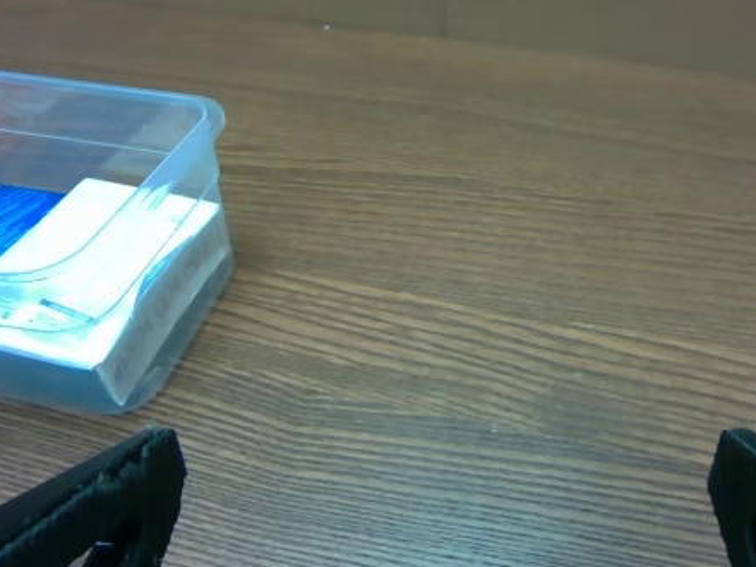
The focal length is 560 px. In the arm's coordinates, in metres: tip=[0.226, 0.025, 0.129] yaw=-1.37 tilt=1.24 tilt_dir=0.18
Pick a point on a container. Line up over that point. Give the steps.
Container: at (4, 230)
Where the gripper would land: below the image
Offset right in the image ≈ -0.219 m
Offset up in the image ≈ 0.170 m
Image right, in the arm's axes = (cos(yaw), sin(yaw)) = (cos(-1.37), sin(-1.37)) = (0.199, -0.980)
Image up, in the arm's axes = (-sin(yaw), cos(yaw)) = (0.980, 0.199)
Move = offset right × image right + offset up × image up = -0.219 × (0.199, -0.980) + 0.170 × (0.980, 0.199) = (0.123, 0.248) m
Goal = tip + move = (0.226, 0.025) + (0.123, 0.248) = (0.349, 0.273) m
Distance to move = √(0.123² + 0.248²) = 0.277 m
Lined up already (within 0.02 m)? 0.277 ≥ 0.02, so no
